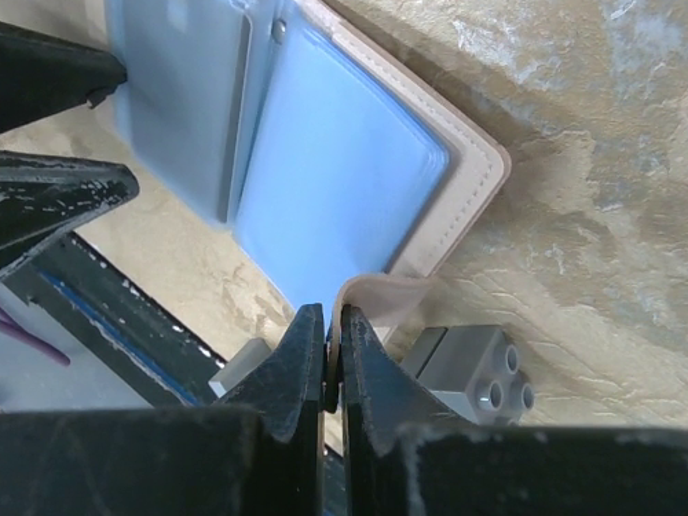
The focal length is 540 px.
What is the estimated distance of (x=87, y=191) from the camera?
164mm

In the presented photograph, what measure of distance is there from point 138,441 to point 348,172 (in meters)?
0.126

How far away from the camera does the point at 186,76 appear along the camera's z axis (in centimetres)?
17.3

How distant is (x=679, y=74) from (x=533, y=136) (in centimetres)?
3.4

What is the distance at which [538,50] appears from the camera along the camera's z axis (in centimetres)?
12.4

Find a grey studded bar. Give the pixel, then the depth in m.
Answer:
[480, 379], 0.161 m

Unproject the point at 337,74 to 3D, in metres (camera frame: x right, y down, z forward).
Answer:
(-0.002, -0.048, 0.142)

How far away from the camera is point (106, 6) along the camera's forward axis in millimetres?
186

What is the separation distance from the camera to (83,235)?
0.308 m

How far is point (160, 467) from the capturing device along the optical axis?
3.2 cm

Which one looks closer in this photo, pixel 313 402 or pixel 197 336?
pixel 313 402

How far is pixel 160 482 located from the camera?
0.031 meters

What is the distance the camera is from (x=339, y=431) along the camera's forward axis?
10.70 inches

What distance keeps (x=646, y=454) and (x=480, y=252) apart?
135 mm

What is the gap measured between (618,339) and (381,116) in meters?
0.093

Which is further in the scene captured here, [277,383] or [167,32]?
[167,32]

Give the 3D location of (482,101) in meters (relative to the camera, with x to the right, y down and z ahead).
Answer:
(0.035, -0.040, 0.138)

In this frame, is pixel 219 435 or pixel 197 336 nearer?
pixel 219 435
